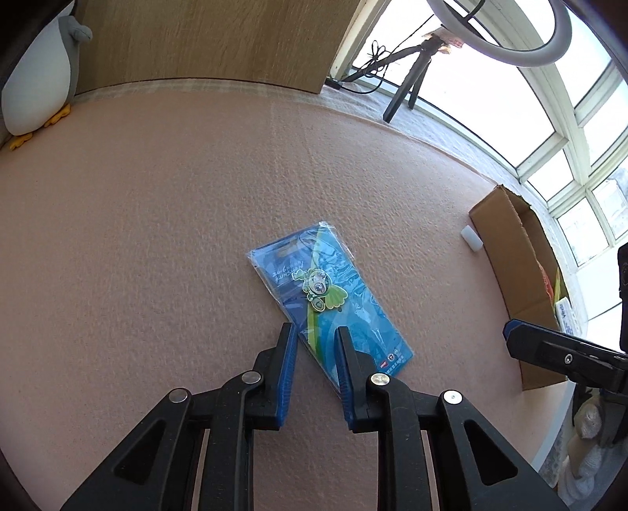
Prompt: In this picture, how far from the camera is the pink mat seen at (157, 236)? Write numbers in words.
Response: twelve centimetres

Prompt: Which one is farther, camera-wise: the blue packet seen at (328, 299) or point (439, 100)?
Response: point (439, 100)

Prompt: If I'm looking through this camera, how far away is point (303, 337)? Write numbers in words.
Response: thirteen centimetres

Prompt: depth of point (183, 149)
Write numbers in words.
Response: sixteen centimetres

